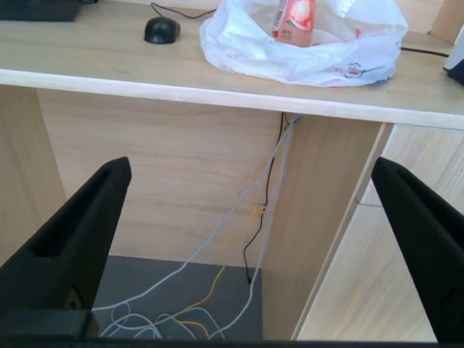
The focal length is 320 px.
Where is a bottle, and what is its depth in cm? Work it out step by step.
Position in the image: (294, 24)
Opposite edges: (277, 16), (314, 24)
Size in the image = sqrt((314 - 277)^2 + (24 - 16)^2) = 38 px
True size ≈ 6.0 cm
Depth = focal length * true size / size in the image = 320 * 6.0 / 38 = 50.5 cm
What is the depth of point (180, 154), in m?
0.983
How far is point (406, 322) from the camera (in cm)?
62.9
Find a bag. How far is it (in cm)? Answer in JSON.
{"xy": [350, 56], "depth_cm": 39.0}
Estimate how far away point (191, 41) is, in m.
0.536
